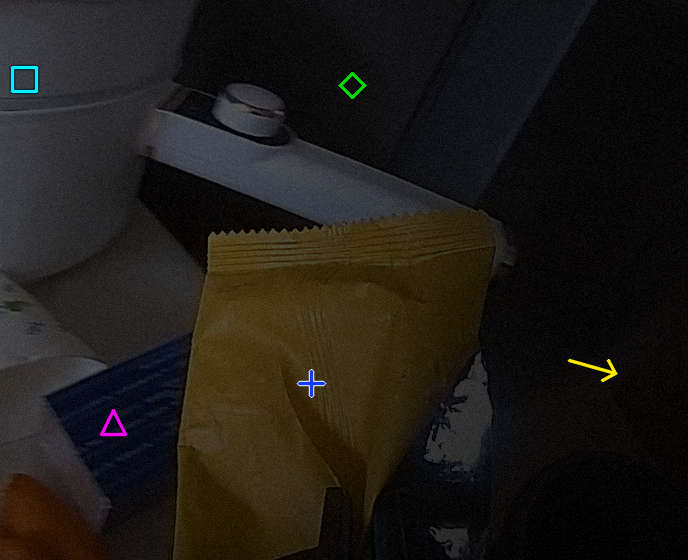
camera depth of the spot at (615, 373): 108.8 cm
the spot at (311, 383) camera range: 12.3 cm
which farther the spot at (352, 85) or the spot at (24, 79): The spot at (352, 85)
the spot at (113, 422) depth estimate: 23.0 cm
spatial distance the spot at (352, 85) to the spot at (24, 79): 26.6 cm
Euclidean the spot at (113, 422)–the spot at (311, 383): 14.0 cm
